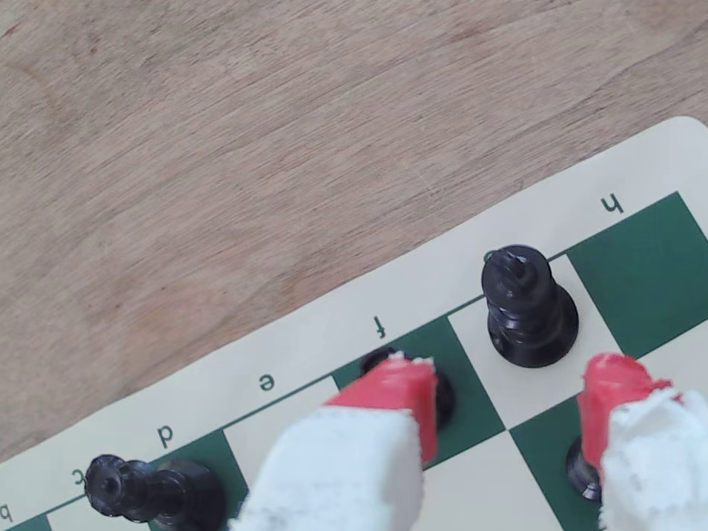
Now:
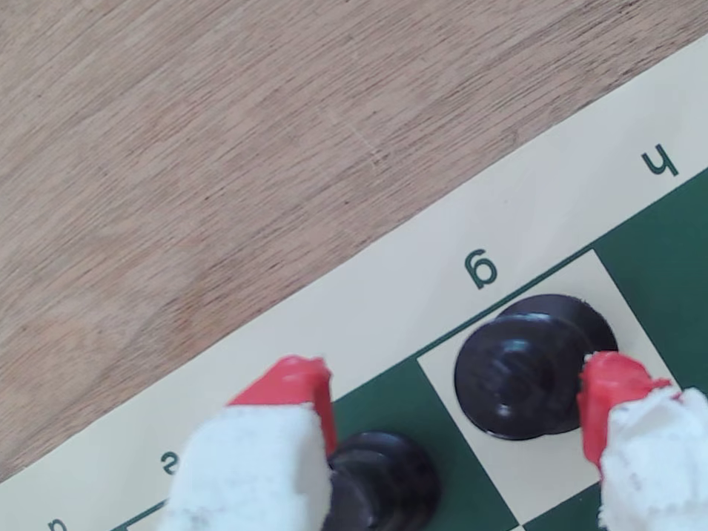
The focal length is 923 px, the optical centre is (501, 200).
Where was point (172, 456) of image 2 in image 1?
[269, 379]
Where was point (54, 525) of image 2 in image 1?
[162, 430]
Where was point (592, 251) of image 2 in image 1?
[565, 256]
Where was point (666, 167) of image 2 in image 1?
[615, 207]
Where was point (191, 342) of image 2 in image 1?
[293, 301]
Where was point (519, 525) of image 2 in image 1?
[506, 430]
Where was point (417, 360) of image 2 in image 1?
[447, 318]
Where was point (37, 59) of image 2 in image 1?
[193, 109]
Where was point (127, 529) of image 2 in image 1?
[224, 432]
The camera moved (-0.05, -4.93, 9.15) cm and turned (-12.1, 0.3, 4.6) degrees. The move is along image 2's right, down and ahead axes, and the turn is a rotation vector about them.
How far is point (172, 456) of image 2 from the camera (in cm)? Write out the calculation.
In image 1: (269, 379)
Lens distortion: too large to triangulate
Depth by eye: about 16.7 cm
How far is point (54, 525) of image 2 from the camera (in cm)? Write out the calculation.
In image 1: (162, 430)
Lens distortion: too large to triangulate
Depth by eye: about 16.7 cm
